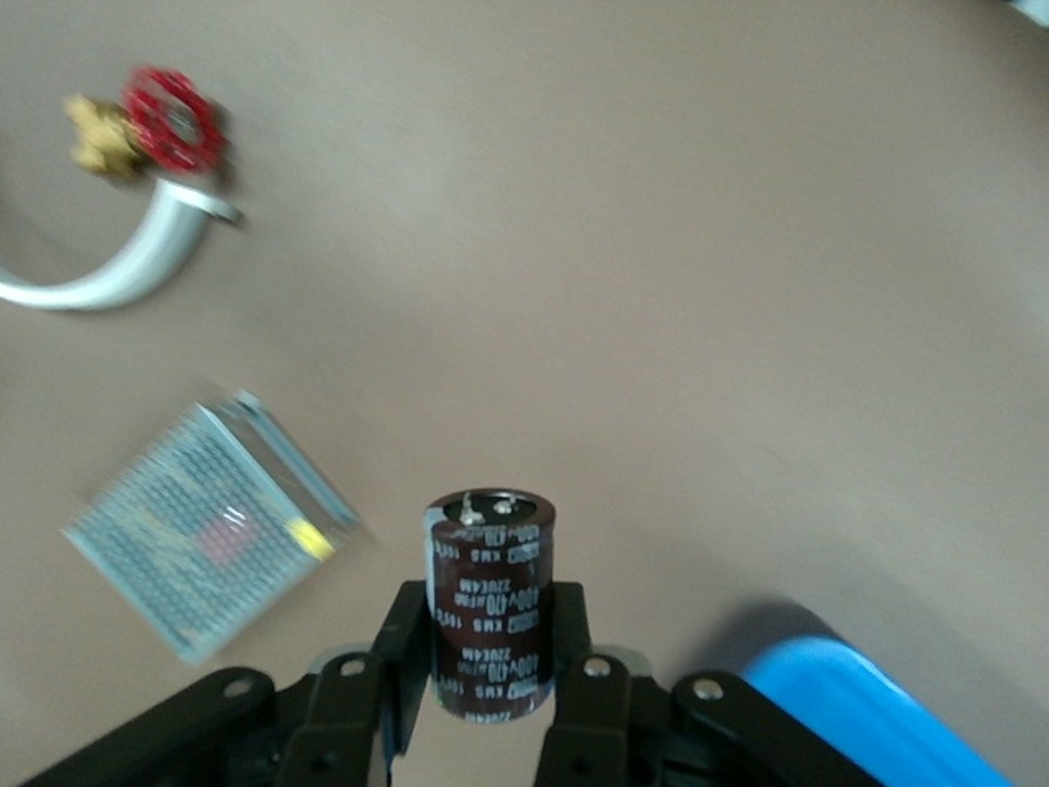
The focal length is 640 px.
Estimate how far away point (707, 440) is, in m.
0.35
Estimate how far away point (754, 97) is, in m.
0.33
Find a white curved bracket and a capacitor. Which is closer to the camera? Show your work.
White curved bracket: pixel (181, 212), depth ≈ 34.0 cm
Capacitor: pixel (489, 536), depth ≈ 13.4 cm
Compare the depths: 13.4 < 34.0
Closer: capacitor
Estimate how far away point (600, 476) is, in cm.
36.1
